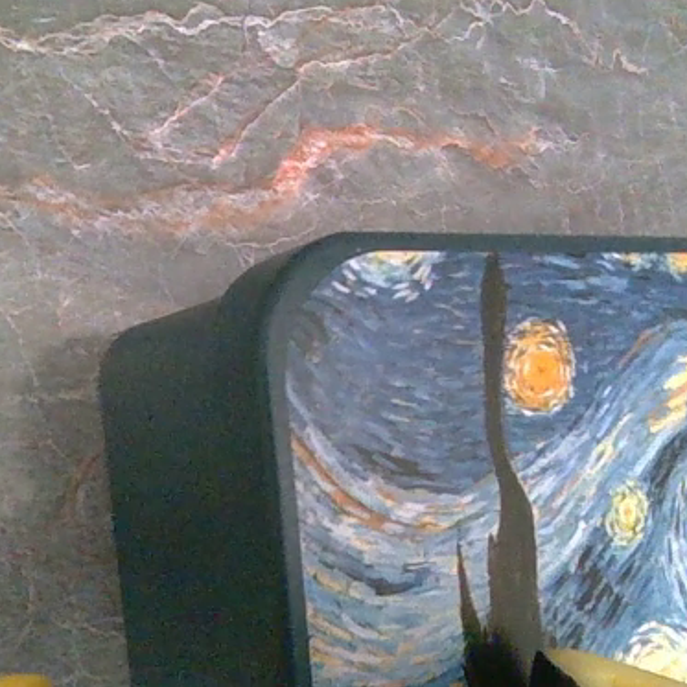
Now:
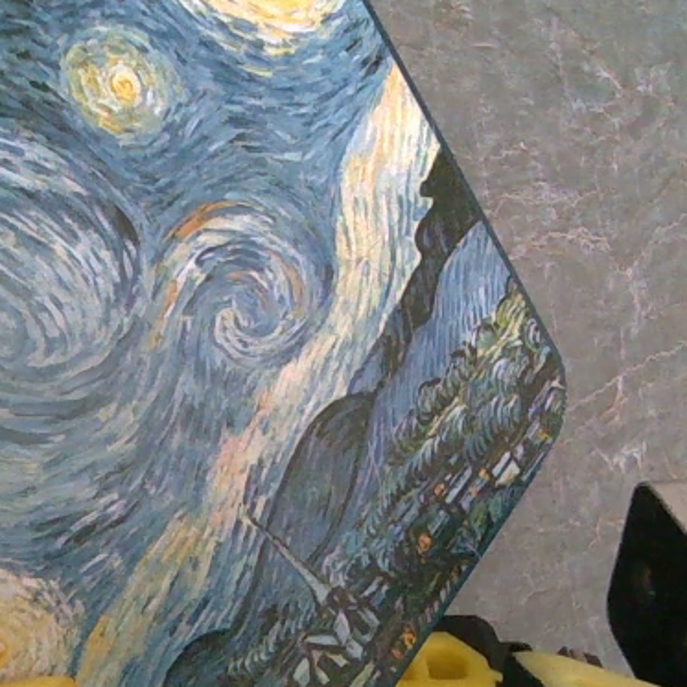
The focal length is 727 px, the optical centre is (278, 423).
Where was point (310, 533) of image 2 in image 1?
out of view
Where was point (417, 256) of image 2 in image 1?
out of view
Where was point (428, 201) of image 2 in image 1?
out of view
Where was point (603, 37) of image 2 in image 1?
out of view
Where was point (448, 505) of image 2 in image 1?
out of view
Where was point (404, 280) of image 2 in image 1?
out of view
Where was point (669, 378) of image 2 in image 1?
out of view
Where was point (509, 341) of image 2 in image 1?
out of view
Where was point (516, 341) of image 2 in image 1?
out of view
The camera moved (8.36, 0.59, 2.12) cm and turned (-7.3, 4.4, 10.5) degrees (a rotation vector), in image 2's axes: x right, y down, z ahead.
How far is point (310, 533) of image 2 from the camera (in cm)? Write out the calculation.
In image 1: out of view, so can't triangulate
Depth by eye ≈ 11.6 cm
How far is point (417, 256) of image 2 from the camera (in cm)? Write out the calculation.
In image 1: out of view, so can't triangulate
Depth by eye ≈ 12.7 cm
